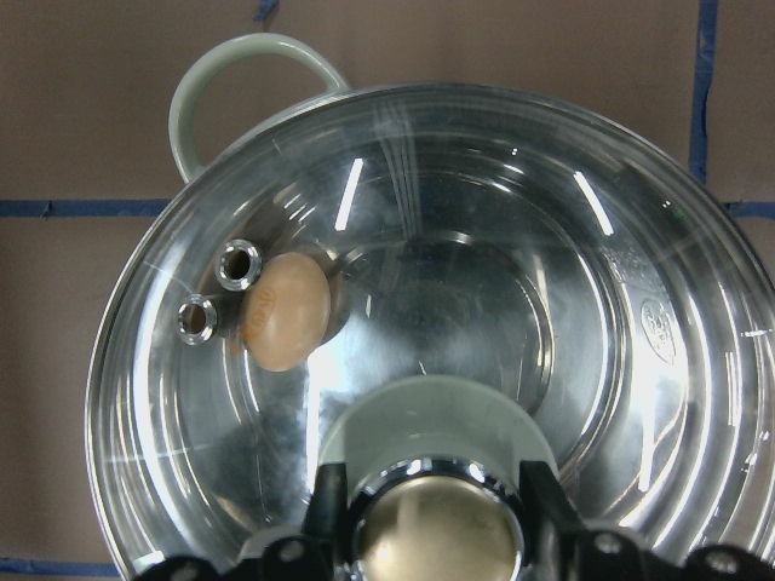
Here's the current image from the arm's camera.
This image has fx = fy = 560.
Question: Please estimate how far the egg at (286, 311) lies from the lid at (501, 241). In cm, please. Answer in JSON.
Answer: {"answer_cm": 11.2}

Question: Give your best guess for how wide the egg is. In cm, please. Answer in JSON.
Answer: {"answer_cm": 4.1}

